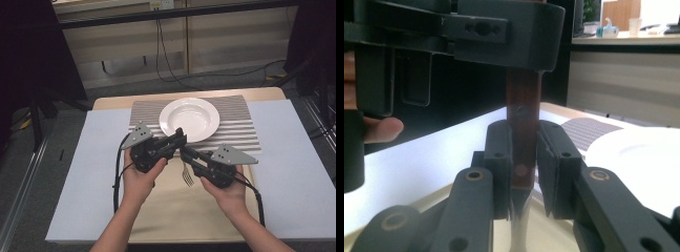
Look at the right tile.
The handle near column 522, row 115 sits 8.7 centimeters from the camera.
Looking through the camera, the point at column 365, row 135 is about 16.6 centimeters away.
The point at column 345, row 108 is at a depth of 13.9 centimeters.
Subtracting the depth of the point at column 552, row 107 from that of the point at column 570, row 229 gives -38.7 centimeters.
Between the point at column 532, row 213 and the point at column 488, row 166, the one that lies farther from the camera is the point at column 532, row 213.
